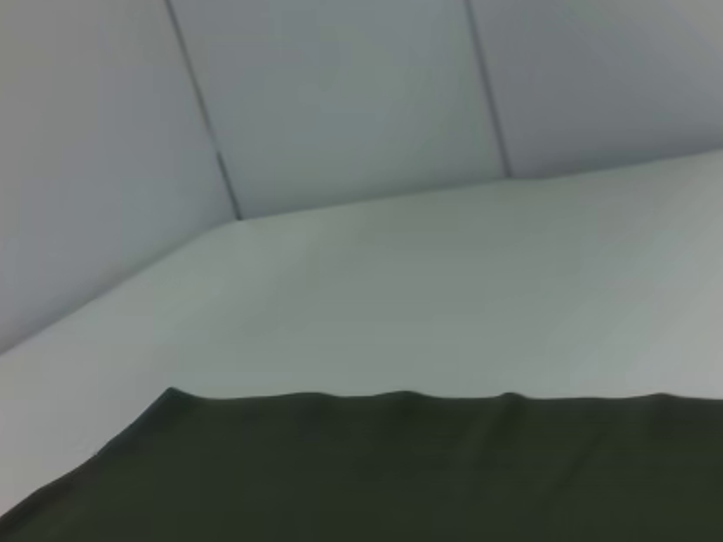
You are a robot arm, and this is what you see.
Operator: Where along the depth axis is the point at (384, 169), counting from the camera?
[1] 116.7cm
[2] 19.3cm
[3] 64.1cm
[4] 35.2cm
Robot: 1
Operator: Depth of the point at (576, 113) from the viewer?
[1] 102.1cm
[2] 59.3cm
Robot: 1
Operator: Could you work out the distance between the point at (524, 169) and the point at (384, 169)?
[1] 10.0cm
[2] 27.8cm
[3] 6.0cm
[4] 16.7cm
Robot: 4
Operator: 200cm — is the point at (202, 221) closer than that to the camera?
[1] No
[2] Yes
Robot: 2
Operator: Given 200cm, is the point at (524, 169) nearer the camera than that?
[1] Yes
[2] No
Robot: 1
